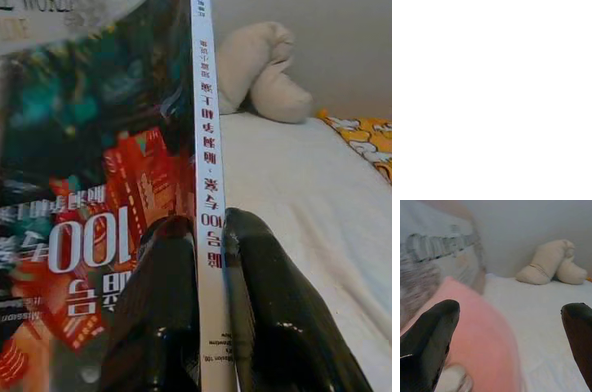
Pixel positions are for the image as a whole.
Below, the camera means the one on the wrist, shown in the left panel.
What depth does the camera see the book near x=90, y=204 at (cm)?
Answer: 14.1 cm from the camera.
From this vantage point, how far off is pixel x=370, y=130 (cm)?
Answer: Its depth is about 106.5 cm.
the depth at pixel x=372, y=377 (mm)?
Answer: About 309 mm.
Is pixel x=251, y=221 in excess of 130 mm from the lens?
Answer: No
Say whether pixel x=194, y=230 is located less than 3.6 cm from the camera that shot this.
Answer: No
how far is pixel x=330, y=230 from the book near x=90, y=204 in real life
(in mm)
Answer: Roughly 462 mm in a straight line.
